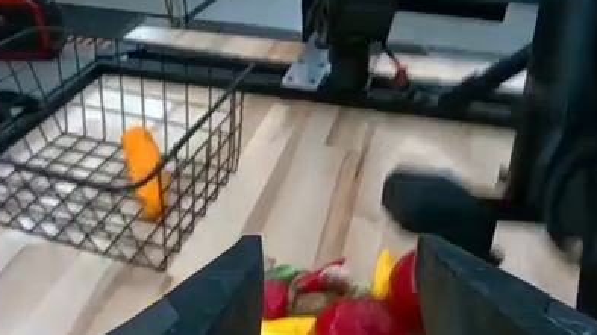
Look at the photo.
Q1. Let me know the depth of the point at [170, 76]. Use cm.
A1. The point at [170, 76] sits about 70.5 centimetres away.

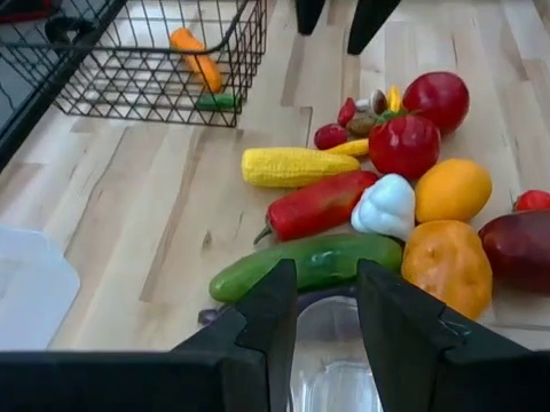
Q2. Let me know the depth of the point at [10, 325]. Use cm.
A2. The point at [10, 325] sits about 33.8 centimetres away.

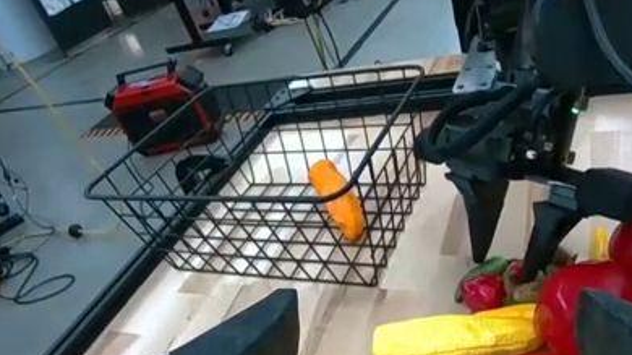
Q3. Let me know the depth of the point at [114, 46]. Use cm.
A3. The point at [114, 46] sits about 532.3 centimetres away.

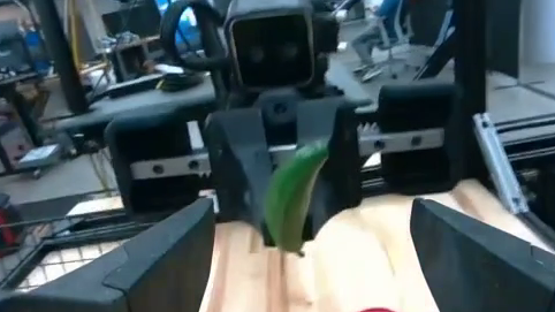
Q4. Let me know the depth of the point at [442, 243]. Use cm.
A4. The point at [442, 243] sits about 8.9 centimetres away.

